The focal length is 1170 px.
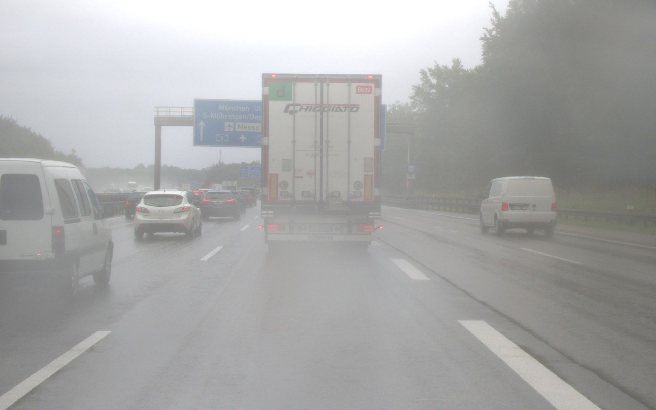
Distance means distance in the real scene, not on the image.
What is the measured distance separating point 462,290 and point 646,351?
13.7m

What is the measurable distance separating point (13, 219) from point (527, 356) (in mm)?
6890

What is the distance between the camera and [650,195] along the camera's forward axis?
60.9 m

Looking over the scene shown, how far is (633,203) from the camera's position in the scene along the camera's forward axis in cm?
5990

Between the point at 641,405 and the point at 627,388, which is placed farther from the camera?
the point at 627,388

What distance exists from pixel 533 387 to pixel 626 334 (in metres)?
3.70

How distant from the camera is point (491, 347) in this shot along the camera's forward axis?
11423 millimetres

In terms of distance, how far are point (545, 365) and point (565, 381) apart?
29.9 inches

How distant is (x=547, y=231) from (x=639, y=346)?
84.8ft

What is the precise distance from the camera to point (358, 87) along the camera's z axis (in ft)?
82.6

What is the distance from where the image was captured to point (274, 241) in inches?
991

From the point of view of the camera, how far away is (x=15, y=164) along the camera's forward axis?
1448cm

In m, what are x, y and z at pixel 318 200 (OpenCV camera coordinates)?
(-0.15, -0.01, 25.15)

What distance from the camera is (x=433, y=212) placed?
988 inches

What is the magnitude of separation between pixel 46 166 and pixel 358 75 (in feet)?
38.2

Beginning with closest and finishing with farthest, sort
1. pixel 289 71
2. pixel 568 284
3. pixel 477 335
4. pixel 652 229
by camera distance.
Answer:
pixel 477 335
pixel 289 71
pixel 568 284
pixel 652 229

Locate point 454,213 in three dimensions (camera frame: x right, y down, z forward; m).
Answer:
(2.76, 0.28, 25.07)

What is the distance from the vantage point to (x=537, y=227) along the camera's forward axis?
3706 centimetres

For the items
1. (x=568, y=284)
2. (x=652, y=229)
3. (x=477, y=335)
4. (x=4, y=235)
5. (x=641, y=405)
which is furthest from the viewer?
(x=652, y=229)

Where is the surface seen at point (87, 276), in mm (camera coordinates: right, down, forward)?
(-2956, 936, 14506)

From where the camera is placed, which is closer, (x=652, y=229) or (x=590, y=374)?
(x=590, y=374)

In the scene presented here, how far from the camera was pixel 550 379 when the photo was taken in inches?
370

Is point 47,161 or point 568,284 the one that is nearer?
point 47,161
